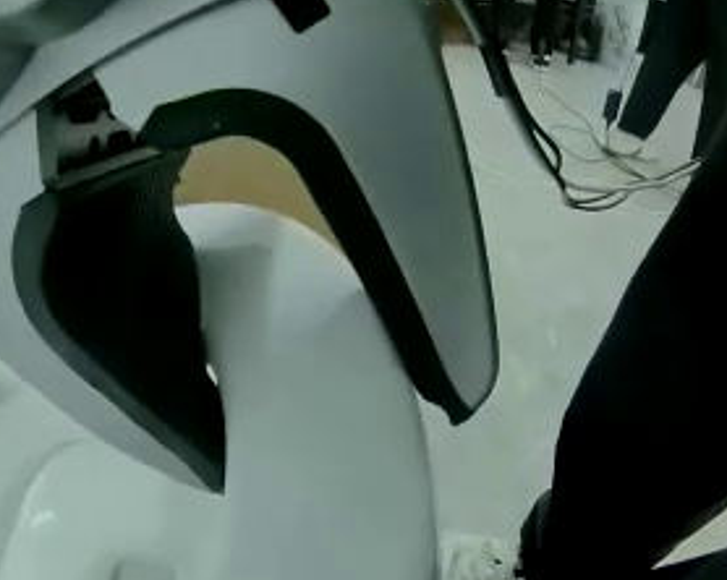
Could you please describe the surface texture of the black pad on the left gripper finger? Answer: Fine, dotted, mesh-like texture
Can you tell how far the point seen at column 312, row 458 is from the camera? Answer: About 7.4 cm.
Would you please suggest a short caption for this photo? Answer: Gripper beside a curved white object
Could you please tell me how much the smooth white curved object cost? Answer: I'm sorry, but I can't tell its price from a photo.
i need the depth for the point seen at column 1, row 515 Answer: About 24.8 cm.
